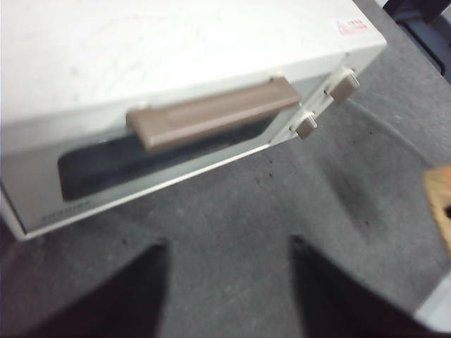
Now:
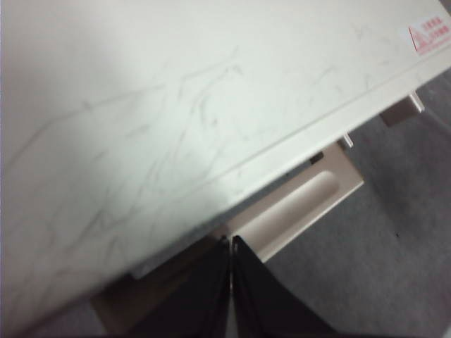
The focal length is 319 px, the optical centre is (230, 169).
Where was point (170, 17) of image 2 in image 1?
out of view
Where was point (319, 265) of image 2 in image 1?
[295, 233]
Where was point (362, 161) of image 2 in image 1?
[335, 160]
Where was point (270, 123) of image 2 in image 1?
[237, 47]
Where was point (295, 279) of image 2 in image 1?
[273, 240]
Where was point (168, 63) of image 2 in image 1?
[180, 9]
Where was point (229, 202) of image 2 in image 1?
[209, 76]
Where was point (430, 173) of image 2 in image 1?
[397, 178]
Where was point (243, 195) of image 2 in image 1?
[217, 75]
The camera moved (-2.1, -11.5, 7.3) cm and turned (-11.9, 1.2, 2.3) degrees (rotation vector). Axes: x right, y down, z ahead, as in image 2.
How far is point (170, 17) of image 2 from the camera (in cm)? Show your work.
Same point in image 1: out of view, so can't triangulate
Depth by eye ≈ 13.3 cm
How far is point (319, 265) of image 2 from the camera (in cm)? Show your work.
Same point in image 1: (295, 233)
Lens distortion: small
With the camera's turn undone = (295, 233) rotated by (11.9, -1.2, -2.3) degrees = (288, 163)
Parallax in y = 163 − 265 = -102 px
Pixels from centre = 163 − 169 = -6 px
Depth = (focal length × move down − pixels from centre × move ahead) / parallax = (319 × (-11.5) − (-6) × 7.3) / (-102) = (-3668.5 − (-43.8)) / (-102) = -3624.7 / (-102) = 35.5 cm
